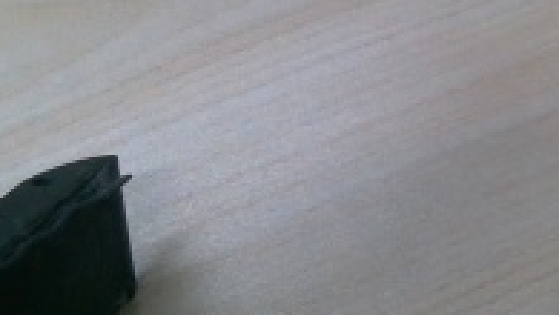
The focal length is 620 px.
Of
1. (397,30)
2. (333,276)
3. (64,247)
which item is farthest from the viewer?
(397,30)

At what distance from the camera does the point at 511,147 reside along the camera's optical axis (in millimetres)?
104

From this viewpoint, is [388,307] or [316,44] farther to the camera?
[316,44]

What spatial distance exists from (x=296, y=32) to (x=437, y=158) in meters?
0.037

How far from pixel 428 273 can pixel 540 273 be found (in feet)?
0.058

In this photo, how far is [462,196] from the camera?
3.98 inches

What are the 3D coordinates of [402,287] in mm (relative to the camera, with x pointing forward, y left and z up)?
(96, -19, -20)

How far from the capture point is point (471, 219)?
0.325 feet

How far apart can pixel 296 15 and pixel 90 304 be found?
2.67 inches

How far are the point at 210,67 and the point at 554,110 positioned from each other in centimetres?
6.4

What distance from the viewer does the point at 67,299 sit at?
0.075 m

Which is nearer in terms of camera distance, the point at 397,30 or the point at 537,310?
the point at 537,310

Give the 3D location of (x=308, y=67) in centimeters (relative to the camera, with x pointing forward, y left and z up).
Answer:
(11.7, -0.6, 1.7)

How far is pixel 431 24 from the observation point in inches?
4.64

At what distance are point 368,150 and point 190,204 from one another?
3.1 cm

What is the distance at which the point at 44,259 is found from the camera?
7.1 centimetres

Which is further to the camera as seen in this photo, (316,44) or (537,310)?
(316,44)

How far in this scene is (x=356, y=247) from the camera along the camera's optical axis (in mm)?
99

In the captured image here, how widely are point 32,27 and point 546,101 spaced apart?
0.099 meters

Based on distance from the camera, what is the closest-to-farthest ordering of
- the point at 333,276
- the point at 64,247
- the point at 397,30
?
the point at 64,247
the point at 333,276
the point at 397,30

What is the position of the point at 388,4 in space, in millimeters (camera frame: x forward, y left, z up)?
(121, -22, 30)

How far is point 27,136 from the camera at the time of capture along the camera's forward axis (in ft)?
0.383

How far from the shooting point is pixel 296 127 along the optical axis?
111 mm
